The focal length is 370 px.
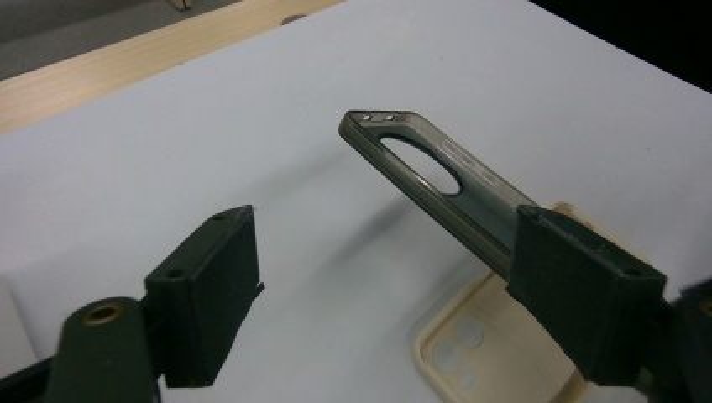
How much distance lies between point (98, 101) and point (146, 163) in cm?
8.5

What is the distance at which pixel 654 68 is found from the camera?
0.39m

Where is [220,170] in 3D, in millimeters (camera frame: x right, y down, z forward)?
(-100, -23, 270)

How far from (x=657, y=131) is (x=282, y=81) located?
35.1 cm

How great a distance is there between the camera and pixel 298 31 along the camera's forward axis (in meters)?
0.38

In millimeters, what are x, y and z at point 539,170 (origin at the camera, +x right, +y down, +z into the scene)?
(153, -26, 301)

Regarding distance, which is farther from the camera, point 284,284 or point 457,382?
point 284,284

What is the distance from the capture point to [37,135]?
10.70 inches

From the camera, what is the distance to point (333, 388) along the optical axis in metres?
0.20

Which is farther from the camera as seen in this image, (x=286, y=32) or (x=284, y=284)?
(x=286, y=32)

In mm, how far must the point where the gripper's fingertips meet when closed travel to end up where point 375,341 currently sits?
124

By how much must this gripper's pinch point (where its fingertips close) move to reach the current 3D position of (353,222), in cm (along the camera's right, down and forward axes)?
(-1.1, 0.7, 14.3)

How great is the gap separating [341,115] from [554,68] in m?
0.24

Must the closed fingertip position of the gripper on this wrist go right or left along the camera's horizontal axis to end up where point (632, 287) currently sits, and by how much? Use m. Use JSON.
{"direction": "right", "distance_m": 0.039}

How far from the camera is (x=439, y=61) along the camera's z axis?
1.216 ft

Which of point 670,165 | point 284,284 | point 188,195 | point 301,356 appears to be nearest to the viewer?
point 301,356

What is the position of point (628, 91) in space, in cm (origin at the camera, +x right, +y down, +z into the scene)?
(27.7, -11.2, 36.7)

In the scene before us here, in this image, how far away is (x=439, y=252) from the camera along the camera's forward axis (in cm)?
25.0

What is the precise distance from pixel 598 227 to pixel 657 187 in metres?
0.09

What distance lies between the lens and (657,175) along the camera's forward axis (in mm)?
308

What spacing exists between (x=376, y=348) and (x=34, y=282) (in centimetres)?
20.4

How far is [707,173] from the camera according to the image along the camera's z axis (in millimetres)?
314

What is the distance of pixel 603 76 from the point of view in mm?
377

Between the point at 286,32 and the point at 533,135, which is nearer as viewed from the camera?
the point at 533,135

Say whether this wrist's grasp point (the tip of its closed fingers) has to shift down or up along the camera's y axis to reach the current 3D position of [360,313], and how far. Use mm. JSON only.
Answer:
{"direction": "down", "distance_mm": 60}

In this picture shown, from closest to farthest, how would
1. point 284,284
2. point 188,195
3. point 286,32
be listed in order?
point 284,284 < point 188,195 < point 286,32

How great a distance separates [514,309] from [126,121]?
318mm
